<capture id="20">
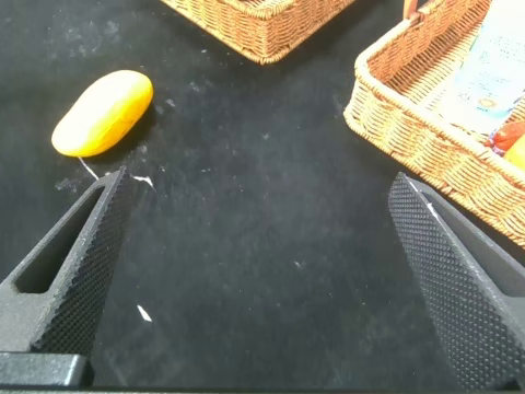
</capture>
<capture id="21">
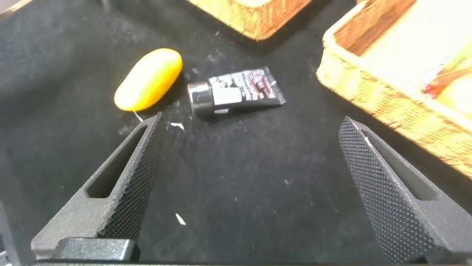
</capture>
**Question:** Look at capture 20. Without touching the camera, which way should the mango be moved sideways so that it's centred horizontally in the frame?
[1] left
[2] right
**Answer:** 2

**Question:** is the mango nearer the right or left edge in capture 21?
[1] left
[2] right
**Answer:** 1

